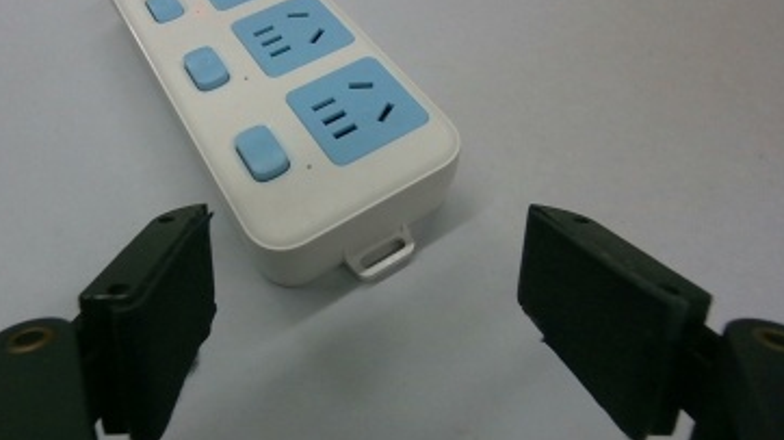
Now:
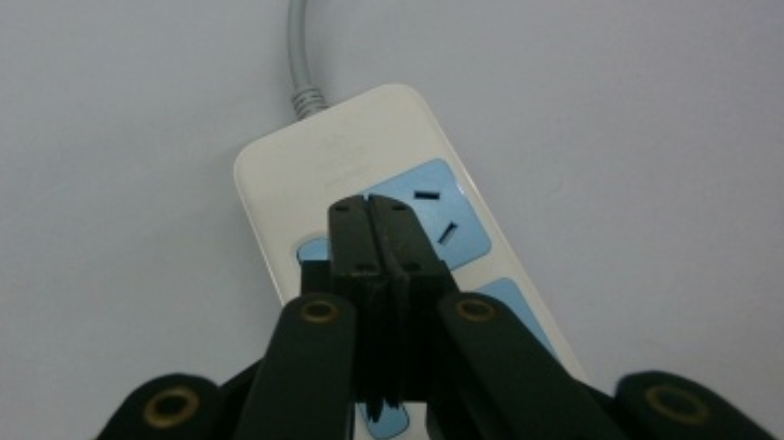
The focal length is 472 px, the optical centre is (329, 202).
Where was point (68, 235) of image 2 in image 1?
out of view
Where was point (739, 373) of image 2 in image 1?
[506, 76]
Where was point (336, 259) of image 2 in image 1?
on the gripper
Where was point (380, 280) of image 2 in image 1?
on the gripper
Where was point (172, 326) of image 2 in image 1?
[47, 109]
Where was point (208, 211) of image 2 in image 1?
[85, 35]
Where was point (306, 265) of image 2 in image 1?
on the gripper
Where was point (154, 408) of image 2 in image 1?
on the gripper
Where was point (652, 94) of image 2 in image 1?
out of view
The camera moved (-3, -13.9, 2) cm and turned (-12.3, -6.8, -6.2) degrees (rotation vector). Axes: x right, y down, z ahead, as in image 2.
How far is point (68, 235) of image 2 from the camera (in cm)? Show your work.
Match in image 1: out of view, so can't triangulate
Estimated depth ≈ 19.1 cm
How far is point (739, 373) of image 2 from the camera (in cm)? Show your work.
Match in image 1: (506, 76)
Lens distortion: small
Without the rotation = (506, 76) rotated by (12.3, 6.8, 6.2) degrees = (613, -25)
Parallax in y = -25 - 373 = -398 px
Pixels from centre = -25 - 202 = -227 px
Depth = (focal length × move down - pixels from centre × move ahead) / parallax = (472 × (-13.9) - (-227) × 2) / (-398) = (-6560.8 - (-454)) / (-398) = -6106.8 / (-398) = 15.3 cm
